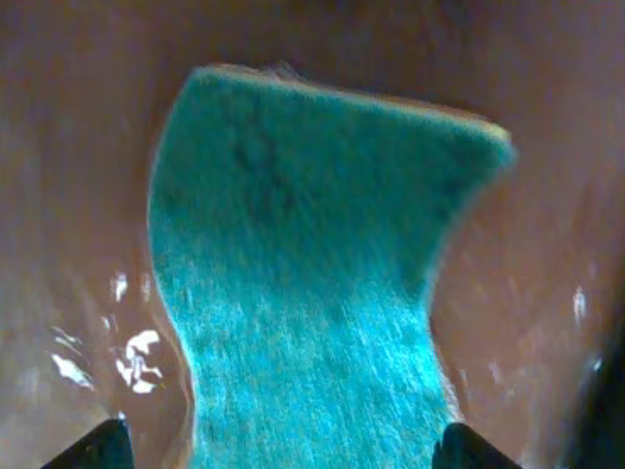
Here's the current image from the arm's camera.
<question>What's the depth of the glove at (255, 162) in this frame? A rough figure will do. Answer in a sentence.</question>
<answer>I don't see any glove in this image.</answer>
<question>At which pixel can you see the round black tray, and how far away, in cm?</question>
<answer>No round black tray in view, so I can't say.</answer>
<question>Locate the teal sponge and estimate the distance from the camera (cm).</question>
<answer>(305, 290), 14 centimetres</answer>
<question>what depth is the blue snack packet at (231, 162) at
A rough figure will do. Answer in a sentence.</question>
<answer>I don't see a blue snack packet.</answer>
